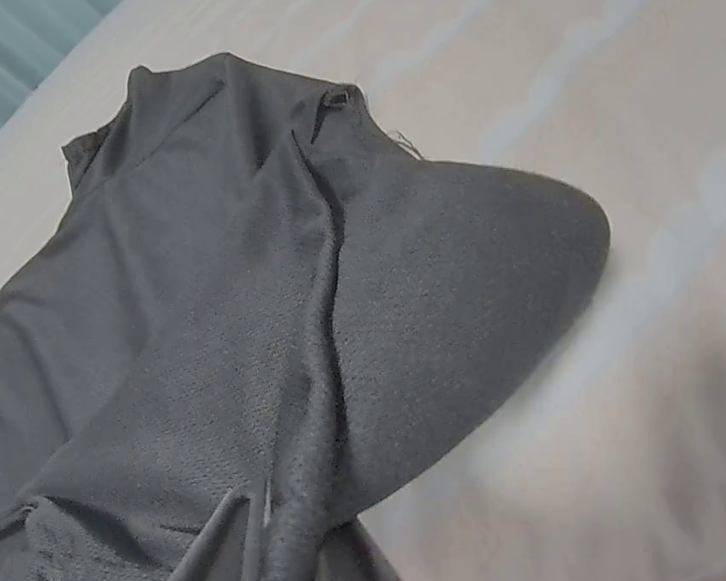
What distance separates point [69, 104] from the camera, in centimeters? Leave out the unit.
57.8
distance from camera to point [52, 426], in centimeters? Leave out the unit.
18.7
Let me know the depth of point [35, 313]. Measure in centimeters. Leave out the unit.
24.3
